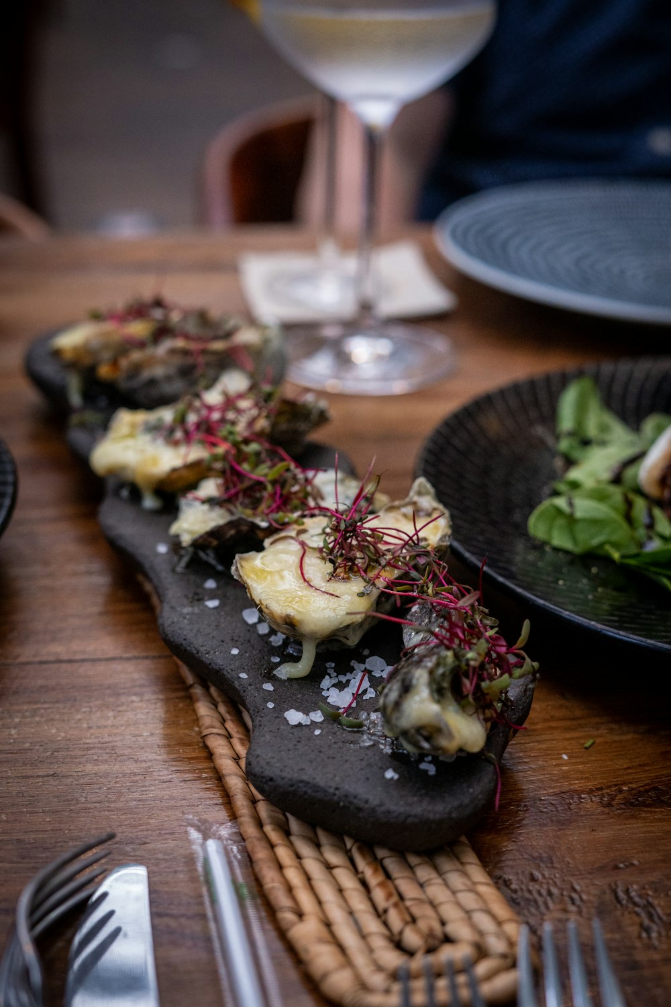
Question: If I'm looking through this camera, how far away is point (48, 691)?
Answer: 47.2 centimetres.

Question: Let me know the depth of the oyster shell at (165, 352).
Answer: 59.2 centimetres.

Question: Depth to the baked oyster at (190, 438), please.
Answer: 53.4 centimetres.

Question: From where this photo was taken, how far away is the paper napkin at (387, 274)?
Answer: 79.9 centimetres.

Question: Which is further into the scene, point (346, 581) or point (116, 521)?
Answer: Point (116, 521).

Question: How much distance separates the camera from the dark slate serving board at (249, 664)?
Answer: 45.3 centimetres.

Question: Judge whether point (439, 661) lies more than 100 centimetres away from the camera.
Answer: No.

